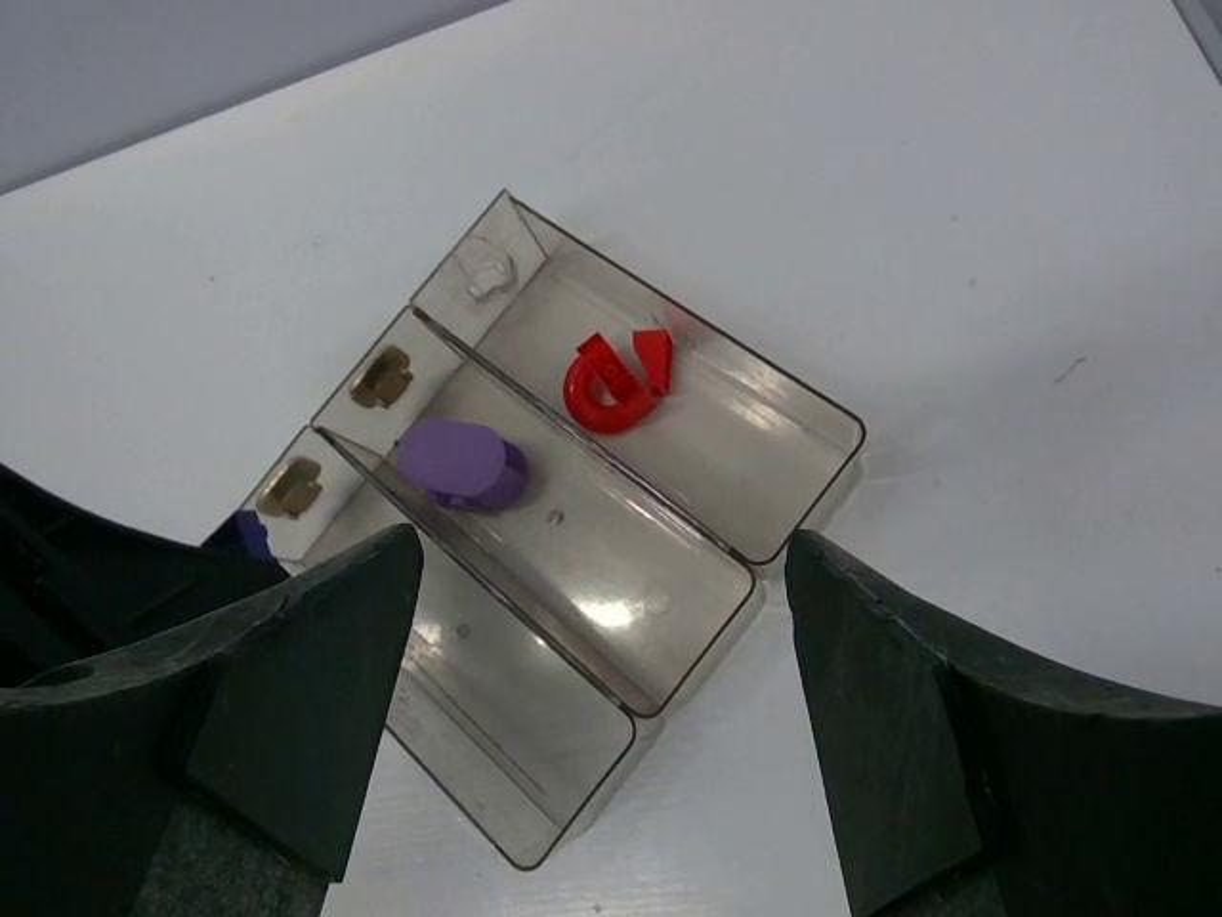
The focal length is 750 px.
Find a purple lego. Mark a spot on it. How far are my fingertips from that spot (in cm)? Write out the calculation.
Where the fingertips would meet: at (599, 548), depth: about 14.9 cm
Purple lego: at (461, 463), depth: about 38.7 cm
Forward = object depth - fingertip depth = 38.7 - 14.9 = 23.8 cm
Right of the fingertips: about -8.0 cm
Down from the fingertips: about -1.4 cm
Total distance = sqrt(forward^2 + right^2 + down^2) = sqrt(23.8^2 + (-8.0)^2 + (-1.4)^2) = 25.1 cm
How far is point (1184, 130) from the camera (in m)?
0.382
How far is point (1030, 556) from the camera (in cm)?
34.3
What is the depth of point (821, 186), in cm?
42.2
